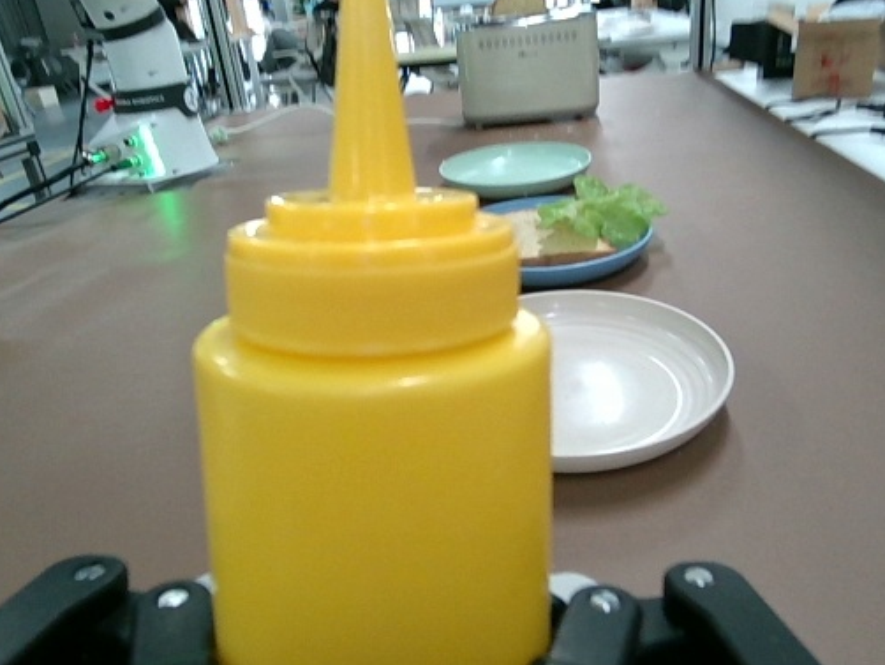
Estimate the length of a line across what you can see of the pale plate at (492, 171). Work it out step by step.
Physical span: about 19.1 cm
Opposite edges: (443, 177), (589, 162)
Span in the image = sqrt((589 - 443)^2 + (177 - 162)^2) = 147 px
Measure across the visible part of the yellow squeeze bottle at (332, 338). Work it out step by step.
Physical span: about 4.5 cm
Opposite edges: (197, 340), (546, 335)
Span in the image = sqrt((546 - 197)^2 + (340 - 335)^2) = 349 px
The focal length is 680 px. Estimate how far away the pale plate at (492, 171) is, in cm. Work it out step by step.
Depth = focal length * physical span / span in the image = 680 * 19.1 / 147 = 88.4 cm
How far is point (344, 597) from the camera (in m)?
0.08
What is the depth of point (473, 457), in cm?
8.1
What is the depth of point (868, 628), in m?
0.27
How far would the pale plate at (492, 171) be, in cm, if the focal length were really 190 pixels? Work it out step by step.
Depth = focal length * physical span / span in the image = 190 * 19.1 / 147 = 24.7 cm
